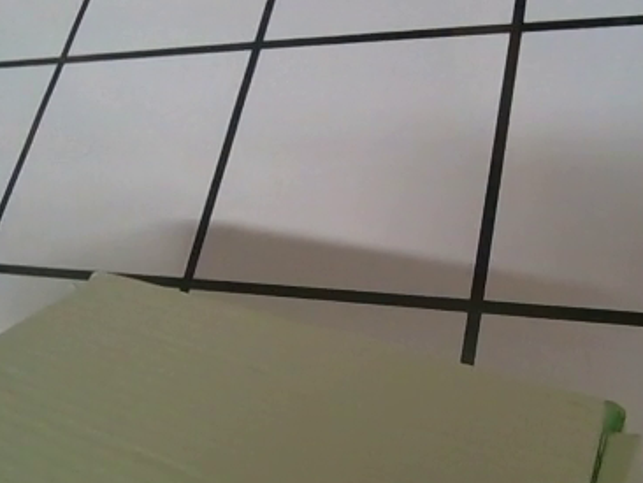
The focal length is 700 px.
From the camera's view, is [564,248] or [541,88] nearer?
[564,248]

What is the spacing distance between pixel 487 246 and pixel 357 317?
0.04 metres

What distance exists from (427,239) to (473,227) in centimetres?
1.4

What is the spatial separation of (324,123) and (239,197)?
39mm

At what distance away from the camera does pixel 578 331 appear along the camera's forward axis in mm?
184

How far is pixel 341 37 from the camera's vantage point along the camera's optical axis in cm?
26.3

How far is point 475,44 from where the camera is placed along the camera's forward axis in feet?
0.78

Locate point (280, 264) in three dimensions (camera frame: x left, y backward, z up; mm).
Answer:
(13, -229, -8)

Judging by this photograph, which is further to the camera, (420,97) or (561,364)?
(420,97)

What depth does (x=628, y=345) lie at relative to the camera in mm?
177

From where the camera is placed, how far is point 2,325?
10.37 inches

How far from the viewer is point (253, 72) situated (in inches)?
10.69

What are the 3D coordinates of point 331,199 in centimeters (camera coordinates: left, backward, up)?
(-0.3, -23.3, 1.4)

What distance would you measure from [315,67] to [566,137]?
9.8 cm

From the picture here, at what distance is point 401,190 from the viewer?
22.4cm

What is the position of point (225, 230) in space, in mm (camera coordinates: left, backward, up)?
(33, -244, 3)

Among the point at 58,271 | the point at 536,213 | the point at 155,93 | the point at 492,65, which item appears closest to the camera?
the point at 536,213

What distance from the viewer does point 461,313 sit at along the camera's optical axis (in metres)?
0.20

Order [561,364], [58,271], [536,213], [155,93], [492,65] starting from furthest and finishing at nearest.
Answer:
1. [155,93]
2. [58,271]
3. [492,65]
4. [536,213]
5. [561,364]

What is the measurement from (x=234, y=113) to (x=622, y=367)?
165 mm

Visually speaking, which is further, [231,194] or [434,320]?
[231,194]

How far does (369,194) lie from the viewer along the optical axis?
228 millimetres

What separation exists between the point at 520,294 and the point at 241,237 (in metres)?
0.10
